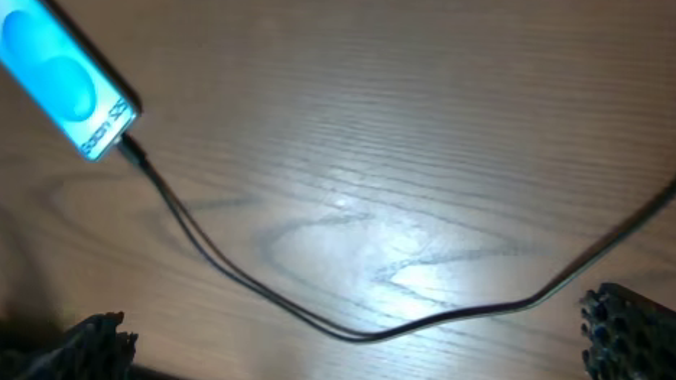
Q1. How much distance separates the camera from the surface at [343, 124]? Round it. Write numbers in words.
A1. Thirty-one centimetres

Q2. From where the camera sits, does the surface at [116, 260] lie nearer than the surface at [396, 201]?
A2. No

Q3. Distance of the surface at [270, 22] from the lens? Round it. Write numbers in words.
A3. Twenty-nine centimetres

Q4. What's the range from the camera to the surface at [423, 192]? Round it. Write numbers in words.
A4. Thirty-one centimetres

